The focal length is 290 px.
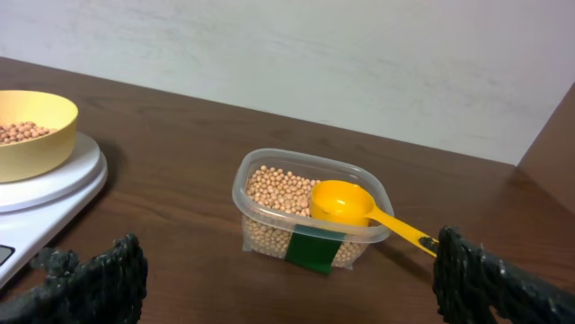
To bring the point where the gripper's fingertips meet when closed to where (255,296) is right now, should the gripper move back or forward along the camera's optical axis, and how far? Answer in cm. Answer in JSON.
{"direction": "forward", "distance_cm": 16.4}

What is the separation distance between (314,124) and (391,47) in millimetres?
208

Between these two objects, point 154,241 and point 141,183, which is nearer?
point 154,241

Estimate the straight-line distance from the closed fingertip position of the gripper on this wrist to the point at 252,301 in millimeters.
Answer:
184

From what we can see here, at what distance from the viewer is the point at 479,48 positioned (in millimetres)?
556

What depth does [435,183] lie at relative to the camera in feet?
1.735

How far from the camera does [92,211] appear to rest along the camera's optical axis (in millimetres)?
304

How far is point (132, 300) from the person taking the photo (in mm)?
88

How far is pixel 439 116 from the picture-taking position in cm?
62.7

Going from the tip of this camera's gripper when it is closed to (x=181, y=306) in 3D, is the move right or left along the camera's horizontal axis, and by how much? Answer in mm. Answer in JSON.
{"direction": "left", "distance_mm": 85}

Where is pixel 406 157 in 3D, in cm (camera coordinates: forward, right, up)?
(59.3, 24.8, 0.7)

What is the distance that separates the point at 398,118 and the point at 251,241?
471mm

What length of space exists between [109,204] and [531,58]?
2.506 feet

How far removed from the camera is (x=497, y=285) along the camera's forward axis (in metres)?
0.066

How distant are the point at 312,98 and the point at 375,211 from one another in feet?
1.208

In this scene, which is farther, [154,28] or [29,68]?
[29,68]

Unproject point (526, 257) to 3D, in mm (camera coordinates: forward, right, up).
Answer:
(396, 332, -133)

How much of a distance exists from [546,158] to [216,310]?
0.745 meters

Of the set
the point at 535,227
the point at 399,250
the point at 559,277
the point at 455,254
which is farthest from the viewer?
the point at 535,227

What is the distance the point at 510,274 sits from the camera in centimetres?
6.4

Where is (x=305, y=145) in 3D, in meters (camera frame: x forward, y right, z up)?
(0.523, 0.036, 0.027)

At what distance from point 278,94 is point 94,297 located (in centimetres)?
55.2

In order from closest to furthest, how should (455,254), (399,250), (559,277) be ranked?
(455,254), (399,250), (559,277)

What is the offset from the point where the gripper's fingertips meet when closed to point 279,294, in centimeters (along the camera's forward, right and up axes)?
(17.0, -0.4, -8.7)

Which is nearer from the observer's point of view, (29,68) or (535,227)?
(535,227)

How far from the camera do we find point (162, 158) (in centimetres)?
40.5

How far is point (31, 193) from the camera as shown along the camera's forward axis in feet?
0.855
